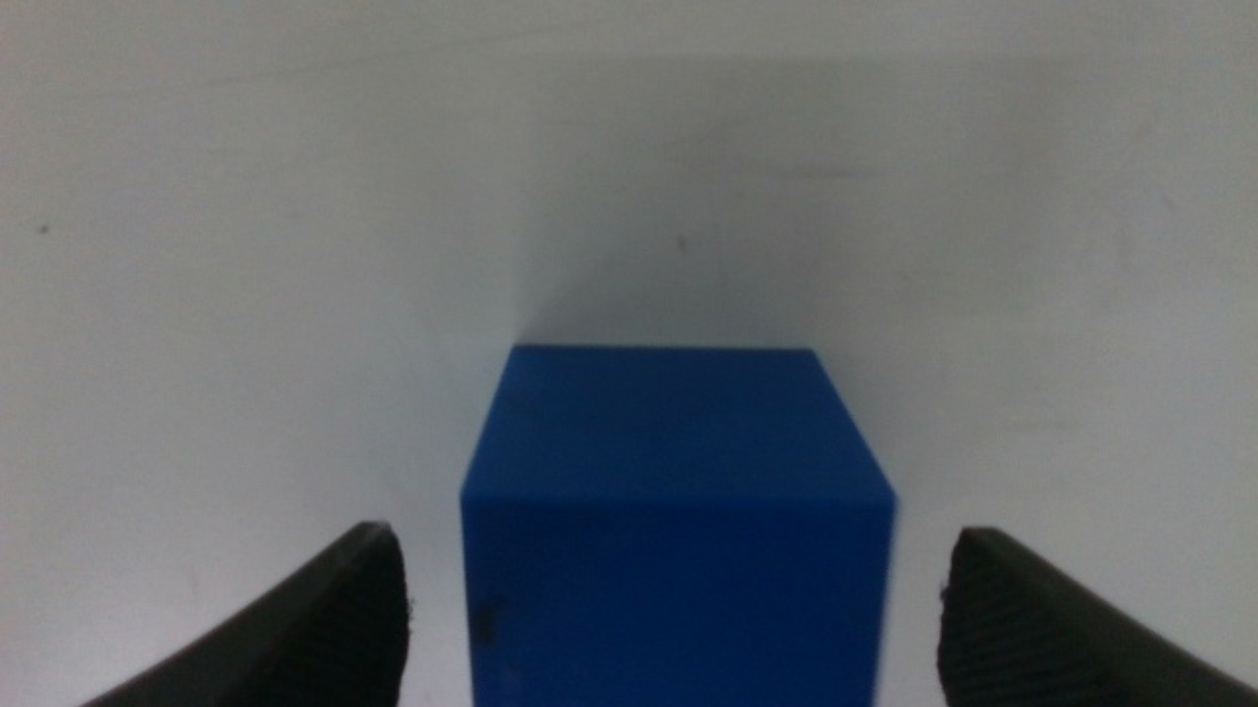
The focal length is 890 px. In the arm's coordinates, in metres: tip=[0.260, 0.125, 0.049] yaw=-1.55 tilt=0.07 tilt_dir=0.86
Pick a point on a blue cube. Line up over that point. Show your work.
Blue cube: at (679, 499)
Going straight down, the gripper lands at: (677, 589)
Gap right in the image ≈ 0.000 m
Gap up in the image ≈ 0.013 m
Image right, in the arm's axes = (cos(yaw), sin(yaw)) = (cos(-1.55), sin(-1.55)) = (0.021, -1.000)
Image up, in the arm's axes = (-sin(yaw), cos(yaw)) = (1.000, 0.021)
Move = gap right * image right + gap up * image up = 0.000 * (0.021, -1.000) + 0.013 * (1.000, 0.021) = (0.013, 0.000) m
Target = tip + move = (0.260, 0.125) + (0.013, 0.000) = (0.273, 0.125) m
Distance to move = sqrt(0.013^2 + 0.000^2) = 0.013 m
Lined up before the move (within 0.02 m)? 0.013 < 0.02, so yes
